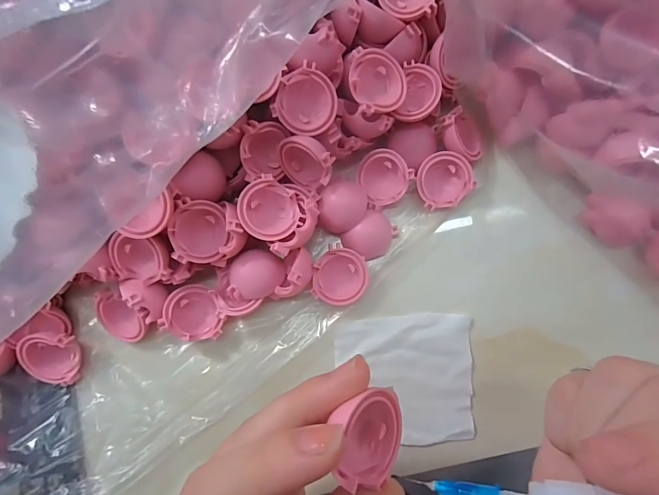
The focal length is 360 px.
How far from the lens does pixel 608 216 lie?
18.6 cm

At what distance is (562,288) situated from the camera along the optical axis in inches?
7.72

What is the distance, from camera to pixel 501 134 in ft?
0.616

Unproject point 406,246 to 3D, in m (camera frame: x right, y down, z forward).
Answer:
(0.044, -0.001, 0.202)

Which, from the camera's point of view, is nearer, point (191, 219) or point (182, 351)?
point (191, 219)

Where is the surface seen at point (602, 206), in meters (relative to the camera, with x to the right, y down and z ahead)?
(0.148, -0.022, 0.186)

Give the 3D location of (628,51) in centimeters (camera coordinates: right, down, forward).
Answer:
(13.9, -9.1, 16.2)

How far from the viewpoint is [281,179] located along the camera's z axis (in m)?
0.197

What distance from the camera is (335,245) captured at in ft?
0.682

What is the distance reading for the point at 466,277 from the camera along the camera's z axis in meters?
0.198

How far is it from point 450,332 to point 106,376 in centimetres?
19.0

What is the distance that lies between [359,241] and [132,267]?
118mm

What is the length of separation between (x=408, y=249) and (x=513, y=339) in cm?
7.6

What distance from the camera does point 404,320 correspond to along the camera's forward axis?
195 mm

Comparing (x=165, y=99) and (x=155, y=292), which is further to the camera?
(x=155, y=292)

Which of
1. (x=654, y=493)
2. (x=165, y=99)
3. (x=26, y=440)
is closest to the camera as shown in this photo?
(x=654, y=493)

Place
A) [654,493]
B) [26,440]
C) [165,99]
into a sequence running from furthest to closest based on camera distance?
[26,440]
[165,99]
[654,493]

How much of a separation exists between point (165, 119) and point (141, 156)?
0.019 metres

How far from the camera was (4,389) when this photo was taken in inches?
8.26

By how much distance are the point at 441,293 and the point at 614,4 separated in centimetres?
15.6

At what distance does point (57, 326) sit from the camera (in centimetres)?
20.4

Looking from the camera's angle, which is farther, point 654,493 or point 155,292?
point 155,292

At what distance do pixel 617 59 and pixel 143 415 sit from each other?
0.971 feet
